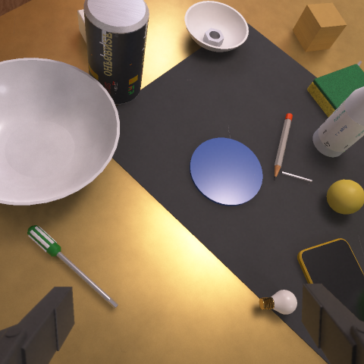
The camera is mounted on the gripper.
Q: Between the point at column 17, row 106 and the point at column 187, row 351, what's closest to the camera? Use a full sentence.
A: Between the point at column 17, row 106 and the point at column 187, row 351, the one that comes first in depth is the point at column 187, row 351.
Q: The screwdriver at pixel column 55, row 251 is how far from the camera? Use a full sentence.
A: The screwdriver at pixel column 55, row 251 lies at roughly 349 millimeters from the camera.
Q: How far is the bulb at pixel column 280, row 302 from the point at column 17, row 106? Use a full sentence.
A: Between the bulb at pixel column 280, row 302 and the point at column 17, row 106, the distance is 366 millimeters.
Q: In this image, which is closer: the can at pixel column 117, row 45 or the point at column 318, row 228? Use a full sentence.
A: Measured from the camera, the closer of the can at pixel column 117, row 45 and the point at column 318, row 228 is the can at pixel column 117, row 45.
Q: Camera-to-phone at pixel column 343, row 279 range? Use a full sentence.
A: Along the camera's viewing axis, the phone at pixel column 343, row 279 is 395 millimeters out.
Q: What is the distance between the camera and the ball at pixel column 346, row 197? Use a full sentence.
A: In this image, the depth of the ball at pixel column 346, row 197 is roughly 407 millimeters.
Q: Depth estimate for the coaster at pixel column 226, row 171, please. Use a full sentence.
A: Looking through the camera, the coaster at pixel column 226, row 171 is about 432 millimeters away.
Q: What's the as-the-crow-flies distance from the bowl at pixel column 27, row 131 to the can at pixel column 117, row 45? Use a full sentence.
A: The distance separating the bowl at pixel column 27, row 131 and the can at pixel column 117, row 45 is roughly 148 millimeters.
